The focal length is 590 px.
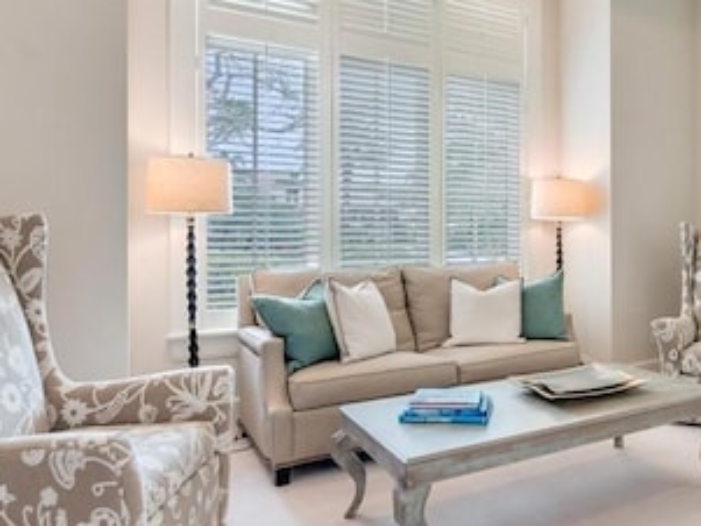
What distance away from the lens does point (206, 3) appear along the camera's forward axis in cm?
356

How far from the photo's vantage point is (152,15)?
3450 mm

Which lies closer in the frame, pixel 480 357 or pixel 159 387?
pixel 159 387

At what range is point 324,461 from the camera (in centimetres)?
304

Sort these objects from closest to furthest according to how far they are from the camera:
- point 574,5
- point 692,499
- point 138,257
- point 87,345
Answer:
1. point 692,499
2. point 87,345
3. point 138,257
4. point 574,5

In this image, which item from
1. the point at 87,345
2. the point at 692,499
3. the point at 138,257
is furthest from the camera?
the point at 138,257

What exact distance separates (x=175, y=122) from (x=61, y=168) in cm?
84

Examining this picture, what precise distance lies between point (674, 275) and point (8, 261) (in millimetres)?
3900

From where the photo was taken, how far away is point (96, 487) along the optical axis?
5.66 ft

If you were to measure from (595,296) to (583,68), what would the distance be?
171 cm

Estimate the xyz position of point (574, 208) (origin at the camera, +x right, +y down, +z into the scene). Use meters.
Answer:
(1.58, -0.39, 3.86)

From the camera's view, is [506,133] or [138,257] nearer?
[138,257]

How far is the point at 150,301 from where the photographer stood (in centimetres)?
351

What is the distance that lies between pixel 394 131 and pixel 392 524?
8.24ft

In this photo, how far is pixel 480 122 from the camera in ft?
13.7

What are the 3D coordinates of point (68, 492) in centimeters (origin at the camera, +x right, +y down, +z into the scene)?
(-66, 57, 173)

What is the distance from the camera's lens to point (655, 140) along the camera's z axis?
12.8 ft

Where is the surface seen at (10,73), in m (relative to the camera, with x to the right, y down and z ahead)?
(-1.29, -0.78, 2.73)

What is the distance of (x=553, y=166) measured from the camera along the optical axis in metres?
4.35

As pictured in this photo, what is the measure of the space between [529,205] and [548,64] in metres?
1.14

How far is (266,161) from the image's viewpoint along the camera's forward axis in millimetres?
3690

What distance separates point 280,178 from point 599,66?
2.35 m

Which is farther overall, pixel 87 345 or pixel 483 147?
pixel 483 147
